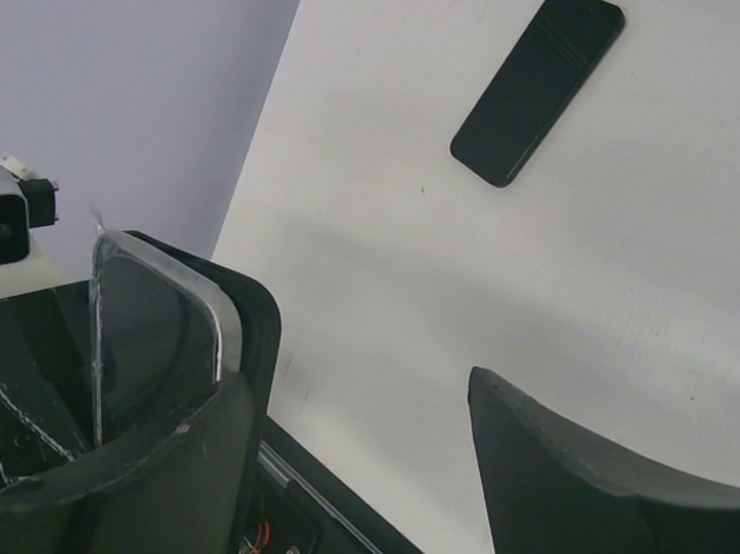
Check the distance from my fingertips to the phone at (576, 26). Measure in cm. Round it.
37

